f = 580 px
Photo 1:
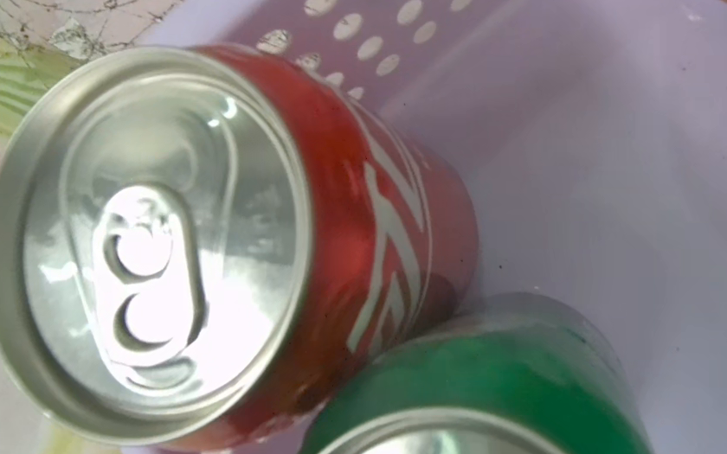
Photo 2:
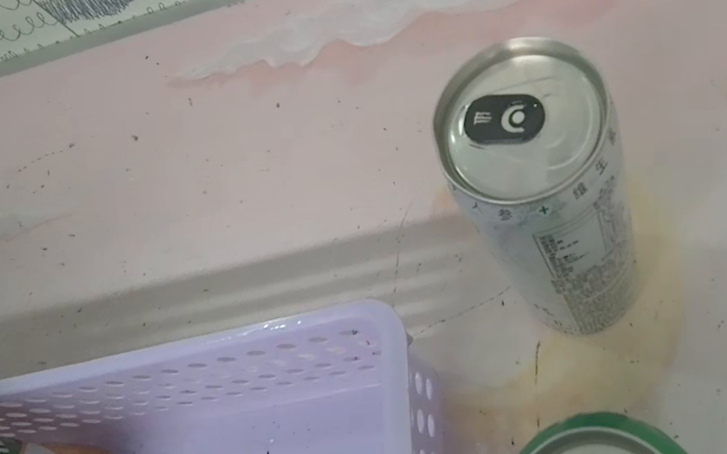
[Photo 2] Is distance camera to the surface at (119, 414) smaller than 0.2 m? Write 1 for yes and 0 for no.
0
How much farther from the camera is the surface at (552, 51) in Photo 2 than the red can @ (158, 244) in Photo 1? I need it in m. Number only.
0.07
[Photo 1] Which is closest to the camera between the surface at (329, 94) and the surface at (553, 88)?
surface at (329, 94)
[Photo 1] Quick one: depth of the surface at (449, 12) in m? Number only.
0.17
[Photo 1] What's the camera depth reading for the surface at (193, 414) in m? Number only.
0.09
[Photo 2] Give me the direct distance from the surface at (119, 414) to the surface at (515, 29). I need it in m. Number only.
0.31
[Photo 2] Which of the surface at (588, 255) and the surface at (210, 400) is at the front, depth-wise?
surface at (588, 255)
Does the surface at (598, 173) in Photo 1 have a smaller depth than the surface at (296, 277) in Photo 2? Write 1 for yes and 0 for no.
1
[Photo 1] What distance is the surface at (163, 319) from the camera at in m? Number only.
0.10
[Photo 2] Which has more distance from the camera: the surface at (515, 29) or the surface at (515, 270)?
surface at (515, 29)
